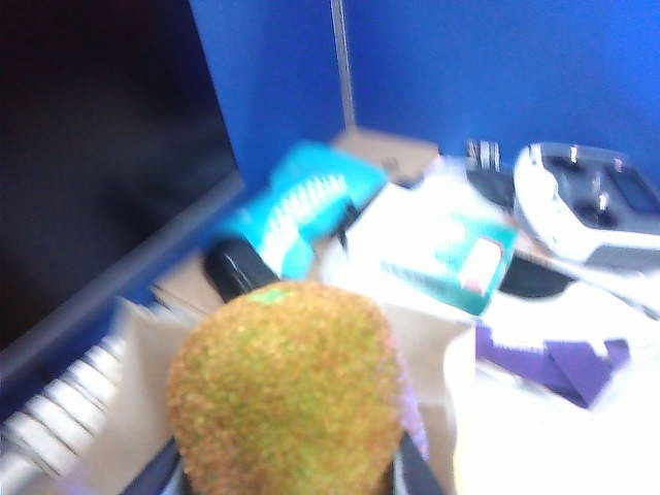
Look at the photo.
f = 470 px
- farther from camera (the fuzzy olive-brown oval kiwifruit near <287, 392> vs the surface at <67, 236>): surface at <67, 236>
